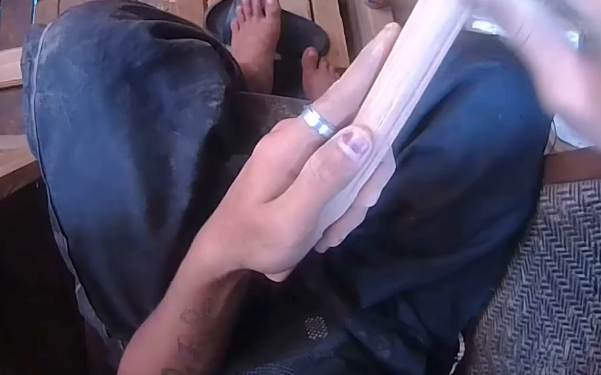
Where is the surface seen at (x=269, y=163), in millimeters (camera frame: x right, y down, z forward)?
(-16, -13, 213)

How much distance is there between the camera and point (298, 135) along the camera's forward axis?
0.208 meters

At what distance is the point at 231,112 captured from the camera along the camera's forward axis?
0.960ft

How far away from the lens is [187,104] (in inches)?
10.99

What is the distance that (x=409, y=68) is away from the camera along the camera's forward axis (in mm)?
180

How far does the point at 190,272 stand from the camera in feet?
0.875

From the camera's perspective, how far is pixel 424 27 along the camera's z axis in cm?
17.0

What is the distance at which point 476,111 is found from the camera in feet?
1.013

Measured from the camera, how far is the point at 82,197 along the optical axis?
0.281 meters

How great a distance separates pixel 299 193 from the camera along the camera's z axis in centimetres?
20.2

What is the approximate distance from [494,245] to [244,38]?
0.569 metres

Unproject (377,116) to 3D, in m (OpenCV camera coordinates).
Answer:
(0.038, -0.034, 0.197)

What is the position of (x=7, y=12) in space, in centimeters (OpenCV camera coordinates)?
(-88.8, -47.0, 89.9)
